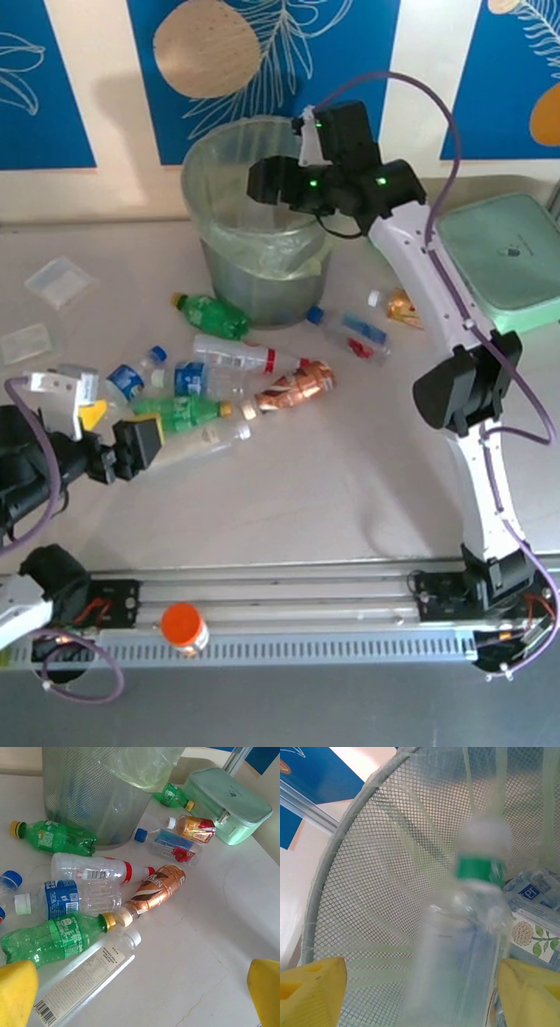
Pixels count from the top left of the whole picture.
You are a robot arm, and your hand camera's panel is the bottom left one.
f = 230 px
Q1. Work out how far the green bottle near column 48, row 936 is from the camera's viewpoint.
a) 0.174 m
b) 0.100 m
c) 0.302 m
A1. c) 0.302 m

Q2. Compare point column 0, row 993 with point column 234, row 875: which one is closer to the camera?
a) point column 0, row 993
b) point column 234, row 875
A2. a) point column 0, row 993

Q3. How far from the camera would you say point column 217, row 1007 is?
a) 0.385 m
b) 0.178 m
A3. a) 0.385 m

Q4. depth of point column 111, row 794
a) 0.586 m
b) 0.384 m
A4. b) 0.384 m

Q5. Need to know the nearer one: point column 150, row 786 or point column 72, row 944.
a) point column 150, row 786
b) point column 72, row 944
A5. b) point column 72, row 944

